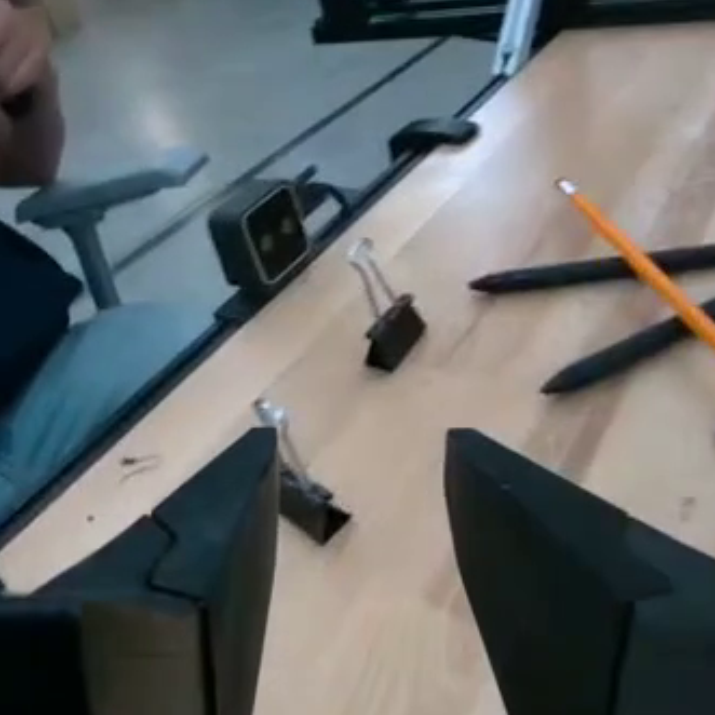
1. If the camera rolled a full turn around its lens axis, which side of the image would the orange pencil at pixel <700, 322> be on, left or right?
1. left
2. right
2
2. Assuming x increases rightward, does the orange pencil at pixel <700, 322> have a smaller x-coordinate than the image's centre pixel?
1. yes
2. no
2
